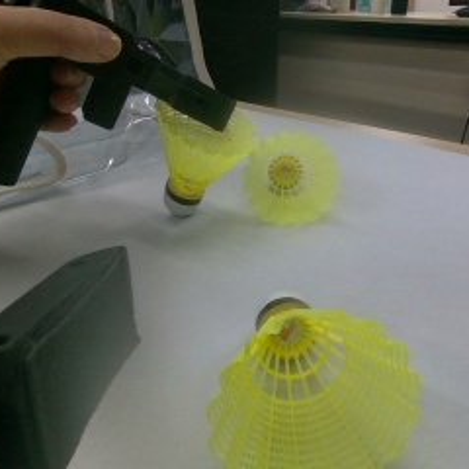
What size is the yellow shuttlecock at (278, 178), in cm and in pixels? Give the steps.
Real size: about 6.3 cm
Edges: (245, 178), (337, 178)
Apparent size = 337 - 245 = 92 px
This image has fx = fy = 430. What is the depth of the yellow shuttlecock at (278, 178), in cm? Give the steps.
Distance from the camera = focal length * real size / apparent size = 430 * 6.3 / 92 = 29.4 cm
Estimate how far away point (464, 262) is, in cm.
25.4
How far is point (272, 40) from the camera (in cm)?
115.9
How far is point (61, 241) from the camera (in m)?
0.274
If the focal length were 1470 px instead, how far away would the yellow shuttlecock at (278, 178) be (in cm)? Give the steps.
Distance from the camera = focal length * real size / apparent size = 1470 * 6.3 / 92 = 100.7 cm
